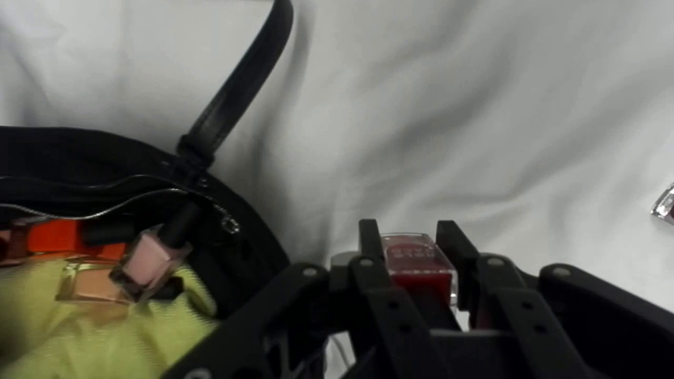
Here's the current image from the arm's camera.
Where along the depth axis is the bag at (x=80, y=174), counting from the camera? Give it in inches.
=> Somewhere near 8.5 in.
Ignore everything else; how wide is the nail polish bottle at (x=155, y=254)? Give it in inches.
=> Around 1.2 in across.
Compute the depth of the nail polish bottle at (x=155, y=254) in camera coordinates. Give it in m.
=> Around 0.240 m.
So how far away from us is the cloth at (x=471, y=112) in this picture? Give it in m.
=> I'd say 0.266 m.
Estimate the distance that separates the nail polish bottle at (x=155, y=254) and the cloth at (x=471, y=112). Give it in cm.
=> It's about 22.7 cm.
